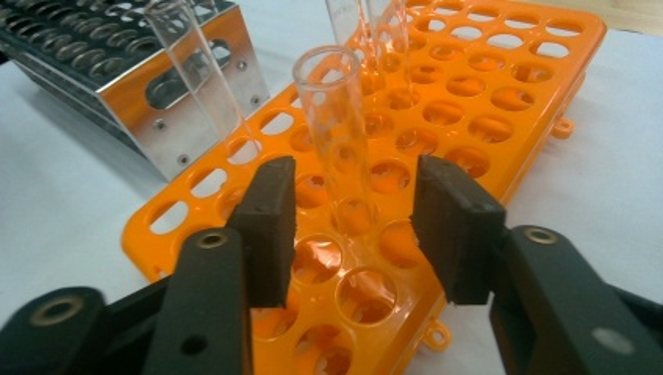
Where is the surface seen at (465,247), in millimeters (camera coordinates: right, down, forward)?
(29, 13, 74)

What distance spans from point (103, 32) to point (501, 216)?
0.257 metres

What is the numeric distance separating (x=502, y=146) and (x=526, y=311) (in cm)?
9.3

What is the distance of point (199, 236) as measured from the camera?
72 millimetres

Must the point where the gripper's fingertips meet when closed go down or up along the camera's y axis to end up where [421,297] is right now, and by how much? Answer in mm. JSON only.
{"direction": "down", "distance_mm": 28}

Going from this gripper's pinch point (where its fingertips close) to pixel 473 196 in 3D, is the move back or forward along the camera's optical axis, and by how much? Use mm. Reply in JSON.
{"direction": "back", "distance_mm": 36}

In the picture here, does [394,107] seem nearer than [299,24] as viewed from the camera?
Yes

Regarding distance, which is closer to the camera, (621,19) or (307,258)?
(307,258)

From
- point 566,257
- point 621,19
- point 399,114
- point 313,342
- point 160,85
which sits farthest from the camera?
point 621,19

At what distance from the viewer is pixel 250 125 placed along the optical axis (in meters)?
0.172

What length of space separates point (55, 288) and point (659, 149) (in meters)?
0.342

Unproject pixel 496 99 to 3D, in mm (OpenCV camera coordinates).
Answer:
(77, -41, 157)

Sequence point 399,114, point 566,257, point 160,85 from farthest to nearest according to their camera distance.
point 160,85 → point 399,114 → point 566,257

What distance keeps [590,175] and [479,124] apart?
8.1 cm

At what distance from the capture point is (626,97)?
0.208 meters

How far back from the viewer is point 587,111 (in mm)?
207

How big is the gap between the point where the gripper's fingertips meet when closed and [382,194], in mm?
24

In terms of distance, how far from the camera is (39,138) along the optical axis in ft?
0.946

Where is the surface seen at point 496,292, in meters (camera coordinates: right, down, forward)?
(0.036, 0.023, 0.073)

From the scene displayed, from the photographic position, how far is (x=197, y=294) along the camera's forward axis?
0.186ft

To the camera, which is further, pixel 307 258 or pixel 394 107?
pixel 394 107

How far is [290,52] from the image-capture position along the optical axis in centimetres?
30.7

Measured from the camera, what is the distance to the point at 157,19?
114 mm

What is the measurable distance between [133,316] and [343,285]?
0.214 feet

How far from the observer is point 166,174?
0.224 m

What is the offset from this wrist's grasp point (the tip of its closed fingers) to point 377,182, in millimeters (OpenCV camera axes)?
(10, -9, 28)
